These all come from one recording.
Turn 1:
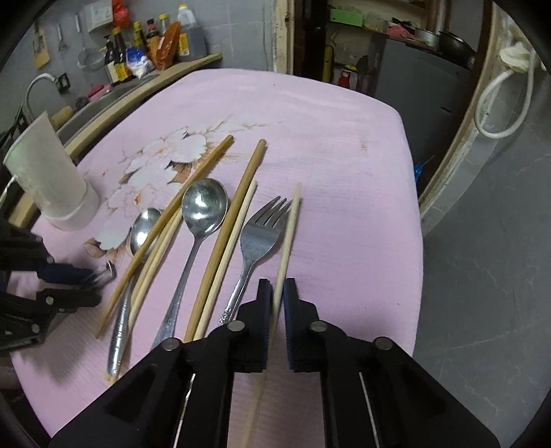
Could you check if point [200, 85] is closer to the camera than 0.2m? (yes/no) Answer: No
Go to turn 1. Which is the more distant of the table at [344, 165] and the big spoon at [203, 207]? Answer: The table
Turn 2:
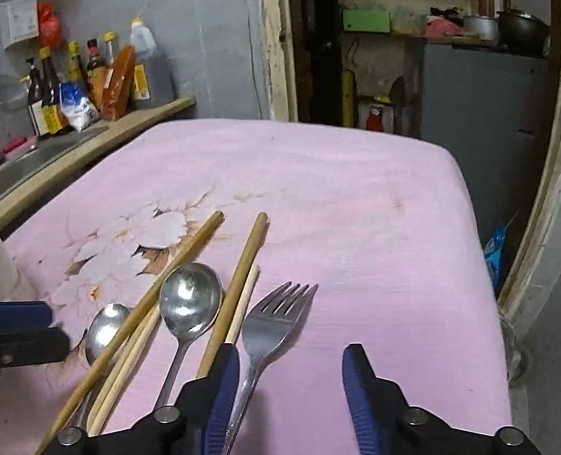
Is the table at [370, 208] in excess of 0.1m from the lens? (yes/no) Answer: Yes
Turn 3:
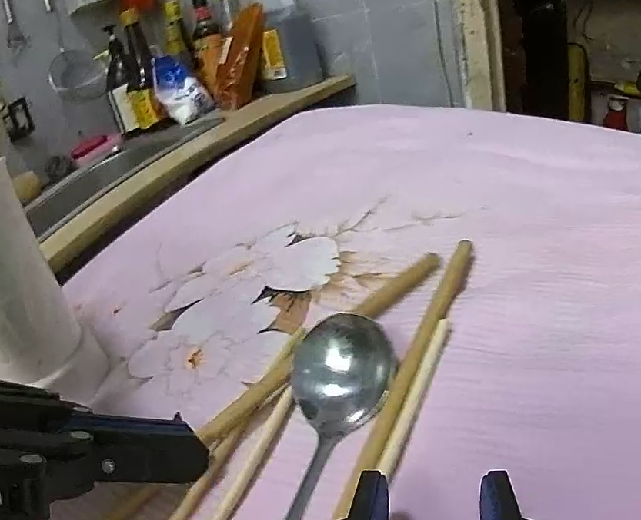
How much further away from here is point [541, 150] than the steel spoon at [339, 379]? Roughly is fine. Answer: 0.16m
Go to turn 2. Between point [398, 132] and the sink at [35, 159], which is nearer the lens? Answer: The sink at [35, 159]
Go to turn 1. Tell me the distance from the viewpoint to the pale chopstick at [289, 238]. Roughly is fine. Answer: 0.14m
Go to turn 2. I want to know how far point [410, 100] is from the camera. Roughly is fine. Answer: 1.17m
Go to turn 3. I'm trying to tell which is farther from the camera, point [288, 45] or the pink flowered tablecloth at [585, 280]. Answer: Point [288, 45]
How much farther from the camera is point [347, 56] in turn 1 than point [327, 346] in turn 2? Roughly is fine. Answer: 1.08m
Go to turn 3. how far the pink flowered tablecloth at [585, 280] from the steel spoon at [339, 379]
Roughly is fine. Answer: 0.12m
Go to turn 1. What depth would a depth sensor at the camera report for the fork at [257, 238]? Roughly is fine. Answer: 0.14m
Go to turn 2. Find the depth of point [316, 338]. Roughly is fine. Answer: 0.16m
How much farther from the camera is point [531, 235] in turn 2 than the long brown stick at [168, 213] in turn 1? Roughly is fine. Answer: 0.58m
